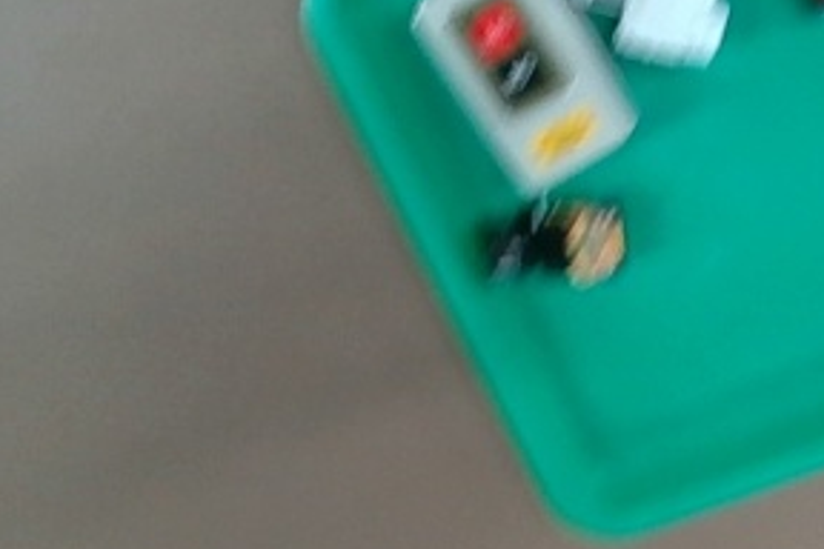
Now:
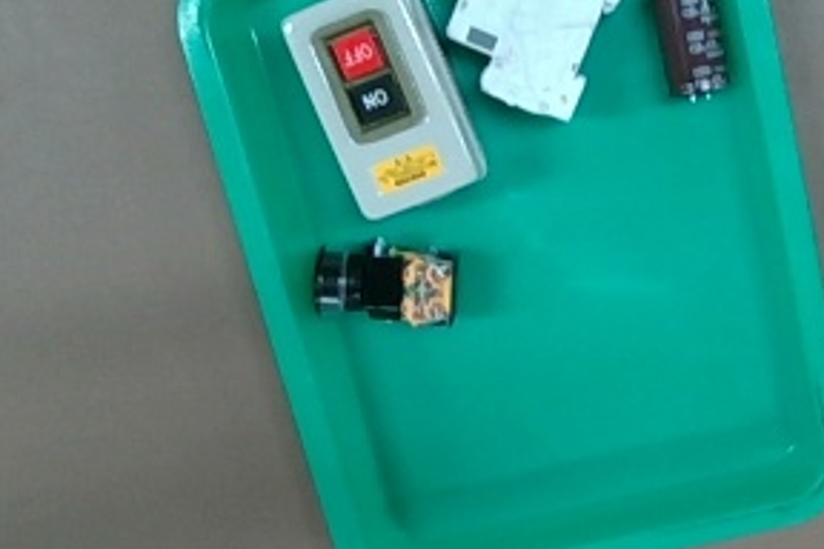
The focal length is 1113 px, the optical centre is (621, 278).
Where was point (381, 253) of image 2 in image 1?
[547, 207]
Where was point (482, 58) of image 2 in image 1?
[618, 4]
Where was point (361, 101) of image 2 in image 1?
[506, 76]
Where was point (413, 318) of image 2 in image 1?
[588, 270]
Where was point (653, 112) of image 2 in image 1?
[797, 25]
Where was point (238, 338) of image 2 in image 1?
[416, 313]
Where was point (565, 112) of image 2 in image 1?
[710, 48]
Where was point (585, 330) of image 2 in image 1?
[753, 252]
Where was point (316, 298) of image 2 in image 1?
[489, 269]
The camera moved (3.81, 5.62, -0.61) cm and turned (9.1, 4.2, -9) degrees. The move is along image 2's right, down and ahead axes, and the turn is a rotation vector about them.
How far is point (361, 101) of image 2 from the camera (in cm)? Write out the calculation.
In image 1: (506, 76)
Lens distortion: small
Corrected for the turn = (506, 76) rotated by (-9.1, -4.2, 9) degrees = (445, 232)
Disparity in y = 232 - 101 = 131 px
Pixels from centre = 232 - 278 = -46 px
Depth = (focal length × move down - pixels from centre × move ahead) / disparity = (1113 × 5.62 - (-46) × (-0.61)) / 131 = (6255.06 - 28.06) / 131 = 6227 / 131 = 47.5 cm
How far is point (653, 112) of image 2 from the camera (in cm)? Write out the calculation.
In image 1: (797, 25)
Lens distortion: small
Corrected for the turn = (797, 25) rotated by (-9.1, -4.2, 9) degrees = (734, 230)
Disparity in y = 230 - 112 = 118 px
Pixels from centre = 230 - 278 = -48 px
Depth = (focal length × move down - pixels from centre × move ahead) / disparity = (1113 × 5.62 - (-48) × (-0.61)) / 118 = (6255.06 - 29.28) / 118 = 6225.78 / 118 = 52.8 cm
